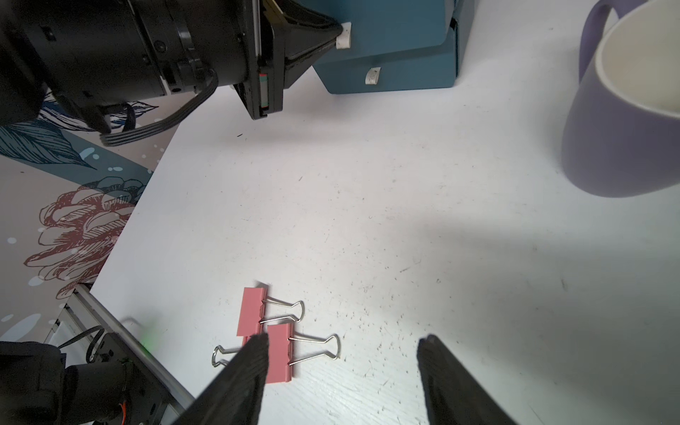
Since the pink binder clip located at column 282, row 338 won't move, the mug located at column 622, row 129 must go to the left in the image to meet it.
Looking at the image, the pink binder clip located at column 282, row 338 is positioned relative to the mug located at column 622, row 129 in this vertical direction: down.
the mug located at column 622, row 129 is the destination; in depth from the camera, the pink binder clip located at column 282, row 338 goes closer
